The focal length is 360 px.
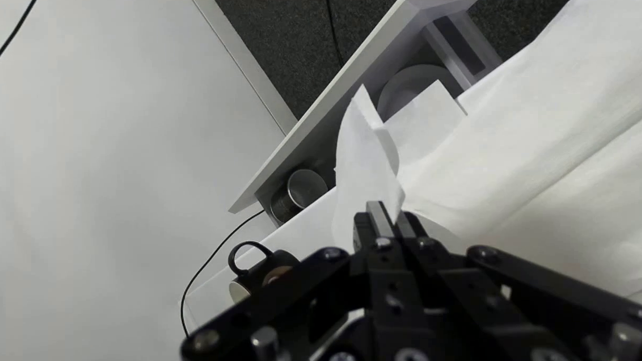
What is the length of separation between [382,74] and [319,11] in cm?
112.1

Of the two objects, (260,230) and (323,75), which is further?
(323,75)

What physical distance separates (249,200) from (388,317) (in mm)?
707

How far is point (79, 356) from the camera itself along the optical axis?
1.010m

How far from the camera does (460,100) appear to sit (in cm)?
26.9

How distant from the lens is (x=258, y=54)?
1.829 metres

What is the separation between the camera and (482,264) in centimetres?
11.5

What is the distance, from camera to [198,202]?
1371 millimetres

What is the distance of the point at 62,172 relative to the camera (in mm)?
1154

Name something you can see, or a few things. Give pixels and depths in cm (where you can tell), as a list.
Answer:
- open drawer (350, 66): 40.2 cm
- metal cup (305, 188): 71.5 cm
- towel (364, 161)

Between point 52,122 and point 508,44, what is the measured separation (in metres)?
1.453

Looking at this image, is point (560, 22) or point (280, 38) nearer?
point (560, 22)

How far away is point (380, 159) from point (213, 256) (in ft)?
4.107

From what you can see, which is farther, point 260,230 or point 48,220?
point 260,230

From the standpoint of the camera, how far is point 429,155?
0.994 ft

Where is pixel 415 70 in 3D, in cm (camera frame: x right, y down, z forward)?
(12.7, -14.8, 48.9)

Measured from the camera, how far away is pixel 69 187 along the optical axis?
1151 millimetres

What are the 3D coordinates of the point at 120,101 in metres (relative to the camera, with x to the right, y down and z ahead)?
(-0.757, -0.298, 1.348)
